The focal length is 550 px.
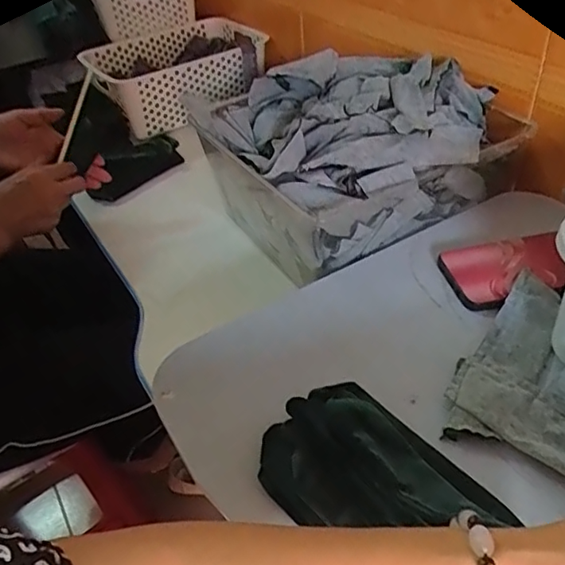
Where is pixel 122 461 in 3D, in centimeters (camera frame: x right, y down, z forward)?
(-29.0, 32.4, 99.2)

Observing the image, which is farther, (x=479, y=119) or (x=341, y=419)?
(x=479, y=119)

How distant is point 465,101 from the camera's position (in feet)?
2.025

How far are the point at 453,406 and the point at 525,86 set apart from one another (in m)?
0.373

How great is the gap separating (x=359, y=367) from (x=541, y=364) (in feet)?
0.503

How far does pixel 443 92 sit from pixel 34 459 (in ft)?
2.243

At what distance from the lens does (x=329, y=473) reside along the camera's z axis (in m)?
0.369

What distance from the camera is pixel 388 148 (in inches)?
21.38

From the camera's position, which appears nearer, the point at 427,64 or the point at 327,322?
the point at 327,322

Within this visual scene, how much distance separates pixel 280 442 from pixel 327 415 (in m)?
0.039

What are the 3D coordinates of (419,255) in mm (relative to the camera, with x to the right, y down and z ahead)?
(139, -27, 553)

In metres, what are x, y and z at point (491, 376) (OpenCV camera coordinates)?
(0.164, 0.074, 0.429)

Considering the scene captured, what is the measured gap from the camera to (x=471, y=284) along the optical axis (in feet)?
1.691

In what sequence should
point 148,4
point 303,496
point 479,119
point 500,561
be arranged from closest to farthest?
point 500,561 → point 303,496 → point 479,119 → point 148,4

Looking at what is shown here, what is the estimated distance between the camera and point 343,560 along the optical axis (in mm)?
266

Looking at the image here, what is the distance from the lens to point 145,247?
2.512 ft

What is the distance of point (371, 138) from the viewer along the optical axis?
552 mm

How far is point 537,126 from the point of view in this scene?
590 millimetres

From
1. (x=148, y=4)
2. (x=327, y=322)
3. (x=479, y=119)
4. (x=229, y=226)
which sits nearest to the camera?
(x=327, y=322)

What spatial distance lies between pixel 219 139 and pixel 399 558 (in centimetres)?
49.0

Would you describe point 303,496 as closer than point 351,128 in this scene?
Yes

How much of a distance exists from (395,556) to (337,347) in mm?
266

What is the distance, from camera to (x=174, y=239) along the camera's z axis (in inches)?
30.66
